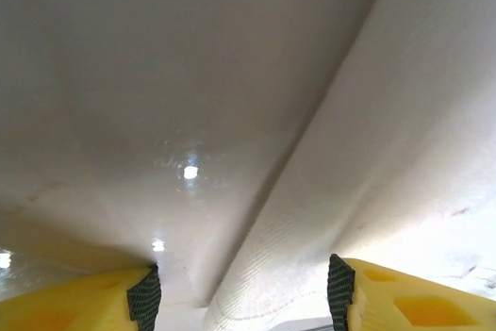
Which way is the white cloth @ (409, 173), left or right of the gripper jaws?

Right

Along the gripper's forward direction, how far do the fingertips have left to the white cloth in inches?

0.4 in

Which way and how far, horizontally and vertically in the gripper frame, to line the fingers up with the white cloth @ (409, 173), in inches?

1.7 in to the right, 0.9 in up

